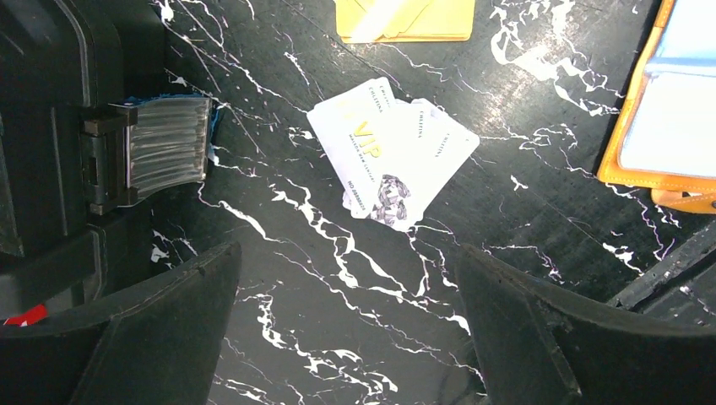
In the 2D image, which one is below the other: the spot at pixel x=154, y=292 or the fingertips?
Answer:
In the 2D image, the spot at pixel x=154, y=292 is below the fingertips.
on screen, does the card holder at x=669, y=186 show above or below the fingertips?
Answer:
The card holder at x=669, y=186 appears above the fingertips in the photo.
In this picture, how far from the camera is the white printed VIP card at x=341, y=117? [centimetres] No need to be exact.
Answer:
That's 25 cm.
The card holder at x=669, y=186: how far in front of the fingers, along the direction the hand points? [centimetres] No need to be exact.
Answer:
9 cm from the fingertips.
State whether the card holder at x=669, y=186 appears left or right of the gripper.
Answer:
Easy: right.
